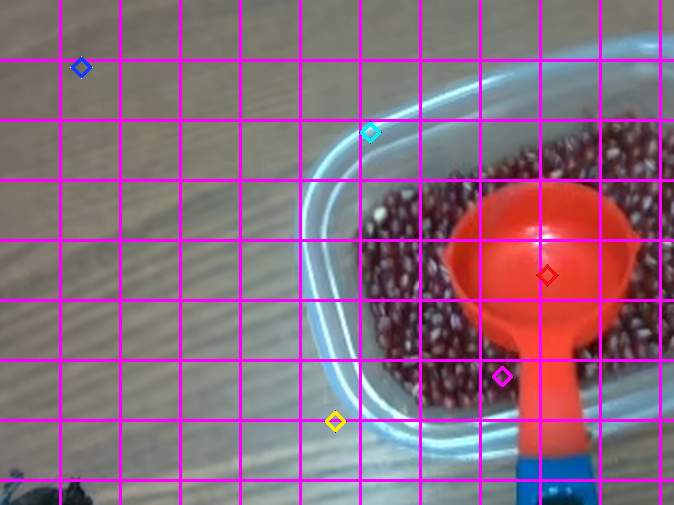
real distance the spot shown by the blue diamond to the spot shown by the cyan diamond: 18.9 cm
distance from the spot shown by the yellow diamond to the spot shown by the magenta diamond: 8.1 cm
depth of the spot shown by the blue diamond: 36.2 cm
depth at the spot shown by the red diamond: 25.0 cm
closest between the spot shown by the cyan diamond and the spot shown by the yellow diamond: The spot shown by the cyan diamond
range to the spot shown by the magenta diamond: 24.6 cm
